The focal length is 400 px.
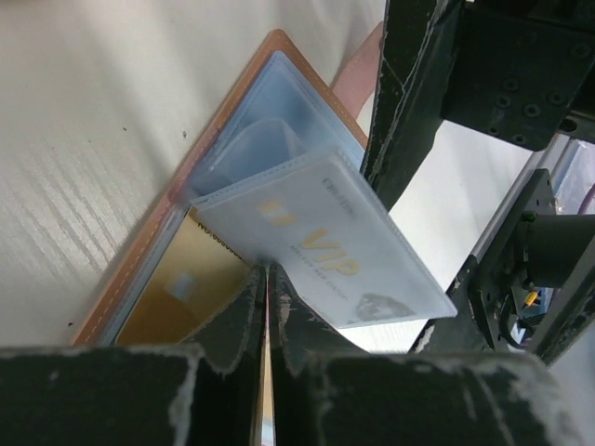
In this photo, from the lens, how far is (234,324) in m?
0.089

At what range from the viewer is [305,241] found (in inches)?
5.20

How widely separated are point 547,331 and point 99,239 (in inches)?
5.16

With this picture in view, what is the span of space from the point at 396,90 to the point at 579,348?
0.566 metres

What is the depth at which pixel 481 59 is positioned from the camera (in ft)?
0.472

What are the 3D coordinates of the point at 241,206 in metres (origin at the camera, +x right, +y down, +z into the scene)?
(-0.018, -0.005, 0.126)

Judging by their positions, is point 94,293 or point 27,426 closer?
point 27,426

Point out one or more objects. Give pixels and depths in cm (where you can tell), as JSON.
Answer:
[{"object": "clear pocket leaf", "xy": [411, 289]}, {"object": "gold card", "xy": [173, 297], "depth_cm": 12.9}, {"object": "pale card", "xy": [309, 245], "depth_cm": 13.3}, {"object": "card holder", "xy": [262, 88], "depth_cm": 15.8}]

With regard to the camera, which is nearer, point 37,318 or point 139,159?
point 37,318

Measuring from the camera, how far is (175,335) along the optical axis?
130mm

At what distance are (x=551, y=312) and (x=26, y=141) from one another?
6.10 inches

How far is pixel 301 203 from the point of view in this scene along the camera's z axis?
4.68 inches

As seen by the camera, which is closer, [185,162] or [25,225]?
[25,225]

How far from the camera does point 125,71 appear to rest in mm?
125

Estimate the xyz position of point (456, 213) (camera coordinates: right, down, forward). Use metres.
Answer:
(0.111, -0.007, 0.291)

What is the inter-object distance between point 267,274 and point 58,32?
0.319 ft

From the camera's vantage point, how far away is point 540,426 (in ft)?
0.101

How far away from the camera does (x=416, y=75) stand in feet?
0.400
